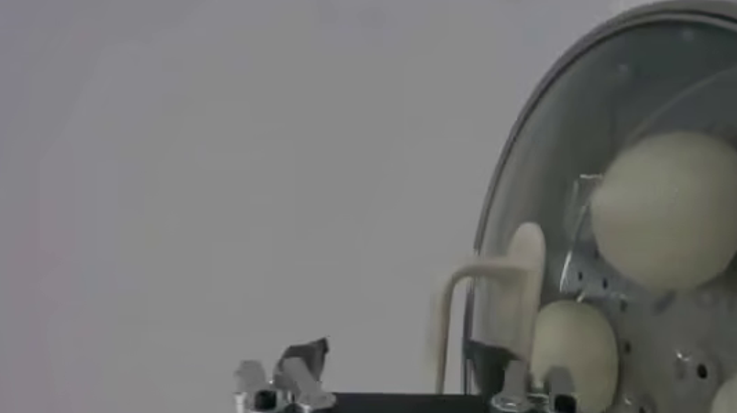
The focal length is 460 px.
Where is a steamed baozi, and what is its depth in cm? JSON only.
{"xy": [672, 207], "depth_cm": 25.5}
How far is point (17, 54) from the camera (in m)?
0.473
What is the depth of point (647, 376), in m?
0.269
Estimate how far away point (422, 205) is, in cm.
54.1
